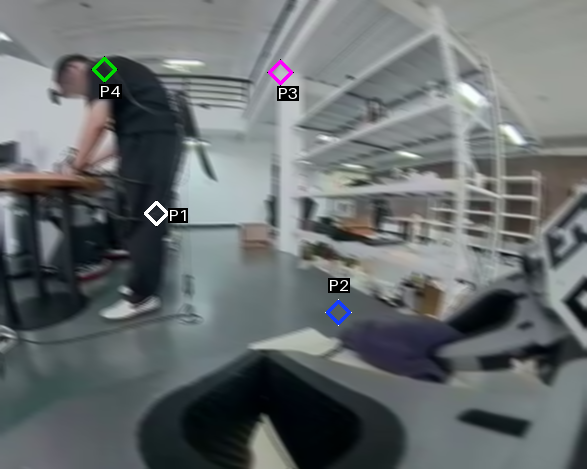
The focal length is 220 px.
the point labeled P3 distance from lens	250.7 cm
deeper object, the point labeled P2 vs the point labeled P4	the point labeled P2
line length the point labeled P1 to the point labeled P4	75.8 cm
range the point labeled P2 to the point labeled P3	289.5 cm
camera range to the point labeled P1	94.3 cm
